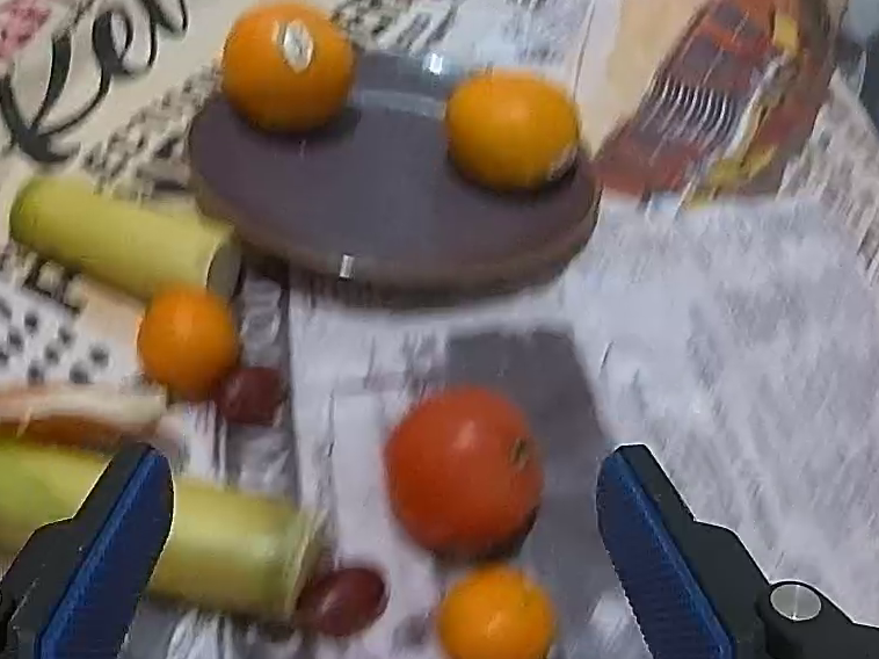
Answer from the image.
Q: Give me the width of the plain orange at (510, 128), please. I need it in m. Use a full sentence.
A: The physical width of the plain orange at (510, 128) comes out to 0.061 meters.
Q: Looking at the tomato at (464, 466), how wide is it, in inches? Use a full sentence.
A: Width-wise, the tomato at (464, 466) comes in at 1.8 inches.
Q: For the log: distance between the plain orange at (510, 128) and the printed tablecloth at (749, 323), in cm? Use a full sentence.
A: A straight line from the plain orange at (510, 128) to the printed tablecloth at (749, 323) would be 13.6 centimeters long.
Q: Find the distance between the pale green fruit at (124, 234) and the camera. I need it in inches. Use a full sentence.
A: The distance from the camera to the pale green fruit at (124, 234) is 10.6 inches.
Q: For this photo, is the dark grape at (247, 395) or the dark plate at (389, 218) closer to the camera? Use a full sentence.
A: Comparing the dark grape at (247, 395) with the dark plate at (389, 218), the nearer to the camera is the dark grape.
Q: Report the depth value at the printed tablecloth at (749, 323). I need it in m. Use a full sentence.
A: The distance between the lens and the printed tablecloth at (749, 323) is 0.280 meters.
